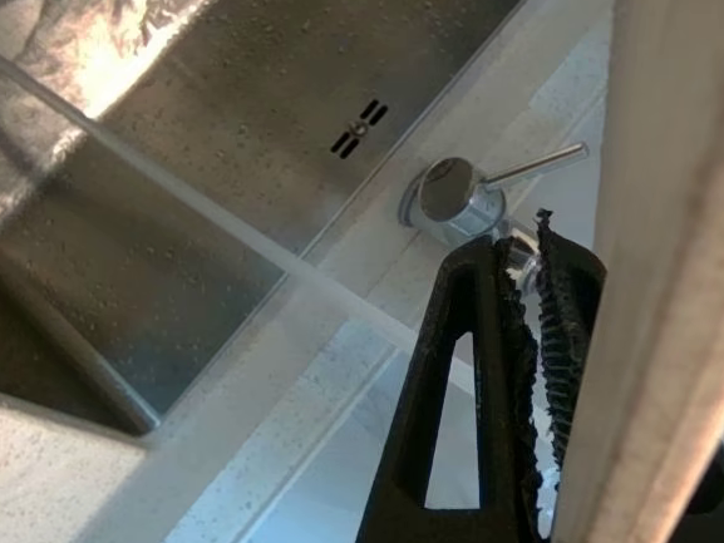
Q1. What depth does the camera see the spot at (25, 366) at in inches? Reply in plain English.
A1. Along the camera's viewing axis, the spot at (25, 366) is 19.1 in out.

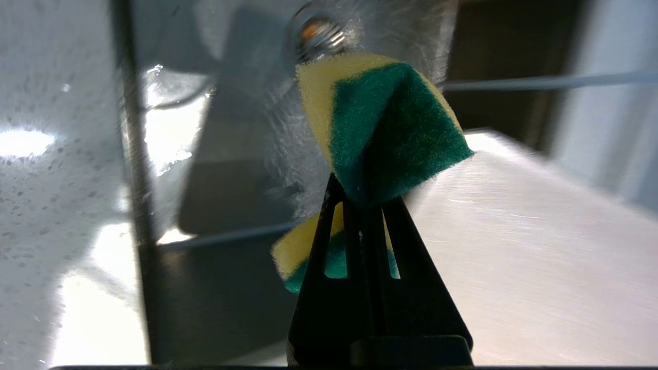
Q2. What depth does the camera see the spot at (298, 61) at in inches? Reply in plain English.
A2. Along the camera's viewing axis, the spot at (298, 61) is 18.6 in out.

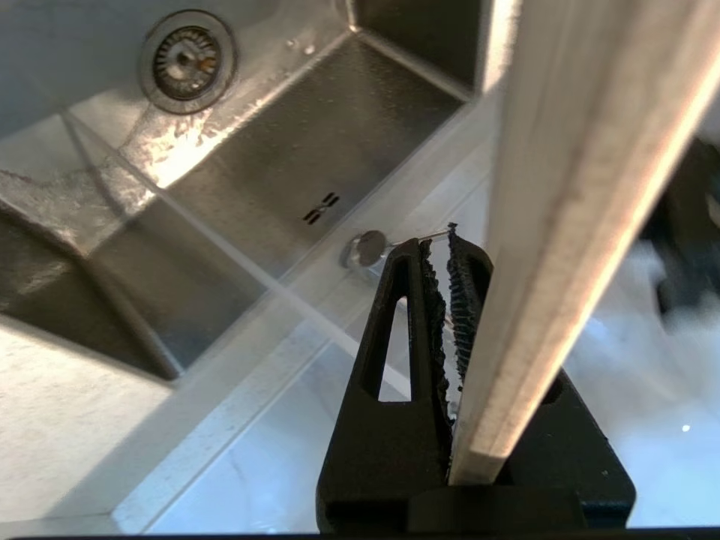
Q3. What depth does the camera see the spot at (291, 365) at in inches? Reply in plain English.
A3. Along the camera's viewing axis, the spot at (291, 365) is 23.7 in out.

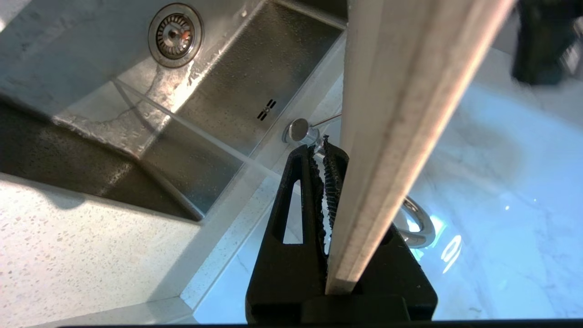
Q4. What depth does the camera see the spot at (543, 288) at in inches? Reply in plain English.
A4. Along the camera's viewing axis, the spot at (543, 288) is 19.7 in out.

